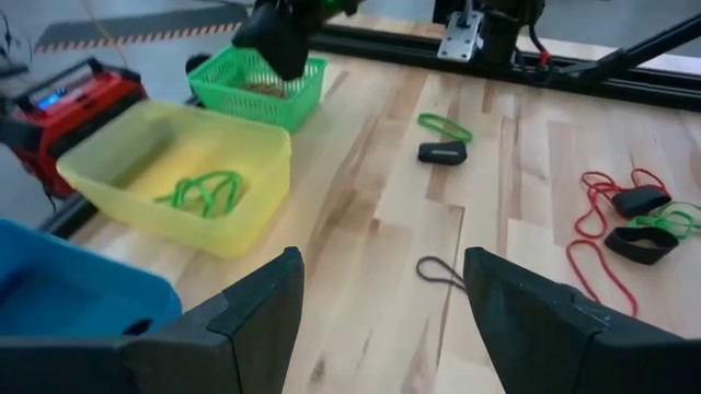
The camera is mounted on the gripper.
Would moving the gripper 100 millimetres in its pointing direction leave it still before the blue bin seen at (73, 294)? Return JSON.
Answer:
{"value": true}
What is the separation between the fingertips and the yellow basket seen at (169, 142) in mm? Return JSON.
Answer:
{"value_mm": 391}
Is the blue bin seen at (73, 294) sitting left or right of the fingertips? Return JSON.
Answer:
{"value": "left"}
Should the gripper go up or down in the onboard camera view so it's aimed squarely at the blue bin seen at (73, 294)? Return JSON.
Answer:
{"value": "down"}
